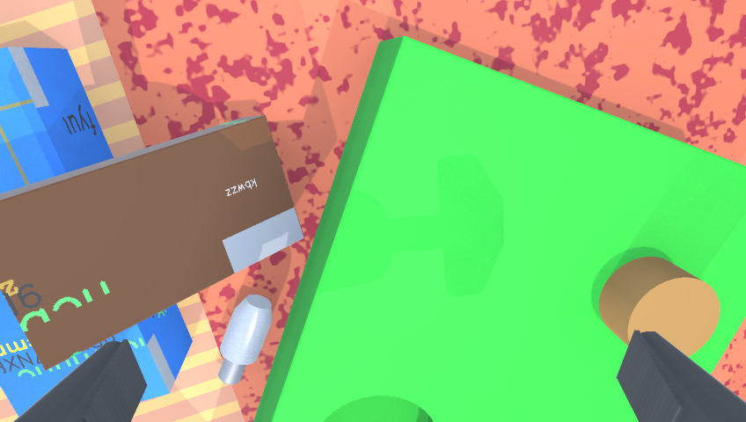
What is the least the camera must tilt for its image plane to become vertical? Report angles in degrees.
72 degrees

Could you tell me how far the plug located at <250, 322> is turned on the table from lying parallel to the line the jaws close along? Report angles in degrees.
66 degrees

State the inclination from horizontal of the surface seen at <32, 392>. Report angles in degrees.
0 degrees

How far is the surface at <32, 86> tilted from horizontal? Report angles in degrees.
90 degrees

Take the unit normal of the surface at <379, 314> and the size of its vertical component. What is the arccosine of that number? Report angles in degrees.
0 degrees

